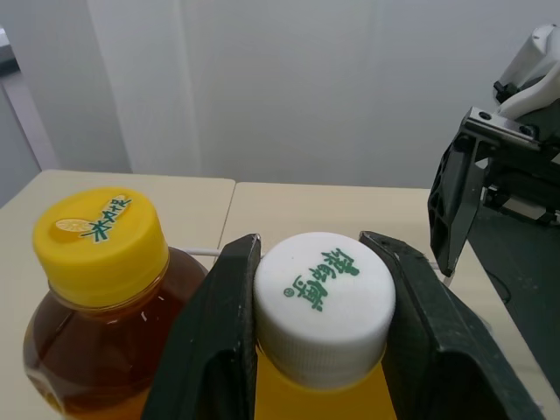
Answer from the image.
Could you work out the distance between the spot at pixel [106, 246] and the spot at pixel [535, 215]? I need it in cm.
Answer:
Roughly 18.4 centimeters.
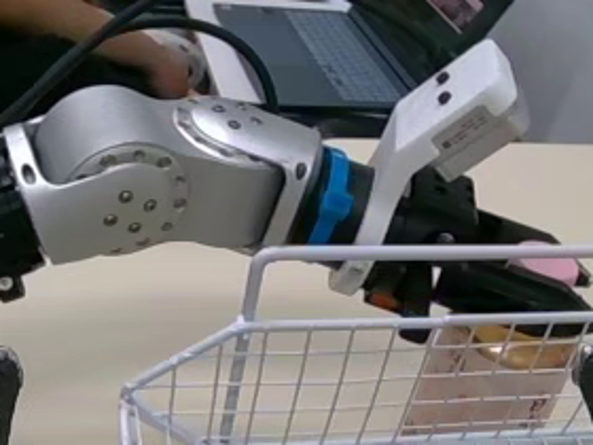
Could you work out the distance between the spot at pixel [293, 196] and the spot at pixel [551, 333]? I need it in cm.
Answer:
Roughly 12.5 centimeters.
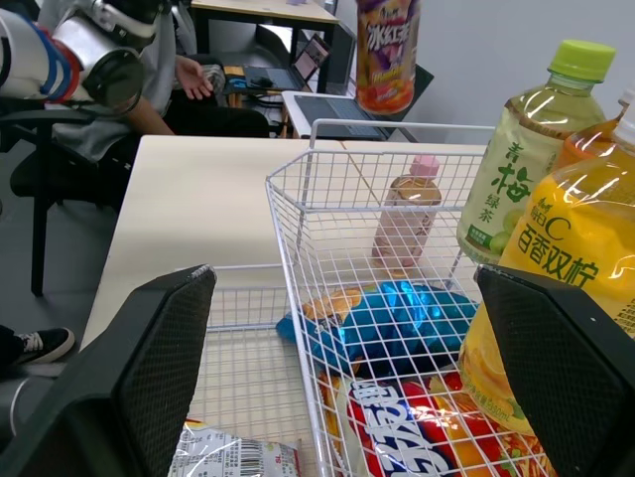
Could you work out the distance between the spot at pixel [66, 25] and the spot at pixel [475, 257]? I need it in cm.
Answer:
Roughly 41.0 centimeters.
